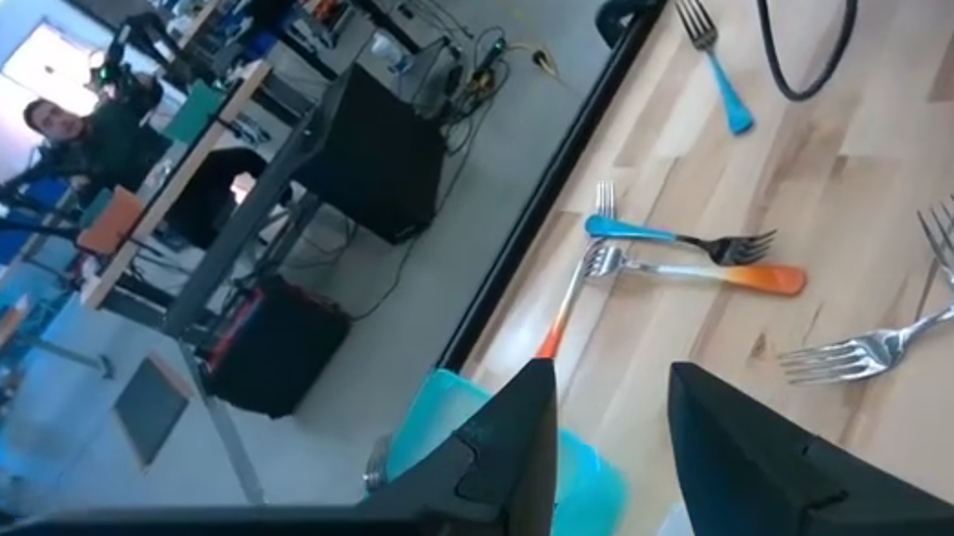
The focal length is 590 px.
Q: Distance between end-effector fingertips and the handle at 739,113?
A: My estimate: 17.5 inches.
